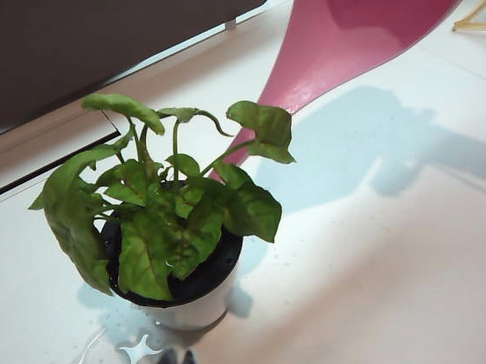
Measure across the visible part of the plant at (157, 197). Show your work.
True size ~ 15.5 cm
Edges: (41, 191), (279, 204)
Size in the image = sqrt((279 - 41)**2 + (204 - 191)**2) = 238 px
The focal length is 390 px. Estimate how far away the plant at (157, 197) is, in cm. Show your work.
Distance from the camera = focal length * true size / size in the image = 390 * 15.5 / 238 = 25.4 cm
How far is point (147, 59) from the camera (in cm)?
75.8
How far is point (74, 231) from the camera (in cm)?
20.9
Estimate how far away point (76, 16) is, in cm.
60.8
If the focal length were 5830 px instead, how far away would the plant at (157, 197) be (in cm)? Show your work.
Distance from the camera = focal length * true size / size in the image = 5830 * 15.5 / 238 = 379.7 cm
